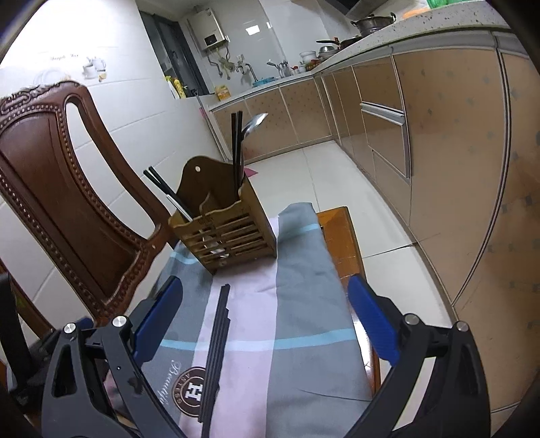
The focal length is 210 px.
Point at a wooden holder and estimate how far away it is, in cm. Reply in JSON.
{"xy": [231, 231], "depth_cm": 33.2}
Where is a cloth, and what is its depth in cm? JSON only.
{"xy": [293, 373], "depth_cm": 18.2}
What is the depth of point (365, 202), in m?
1.077
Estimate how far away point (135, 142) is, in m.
0.911
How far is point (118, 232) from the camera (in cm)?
33.8
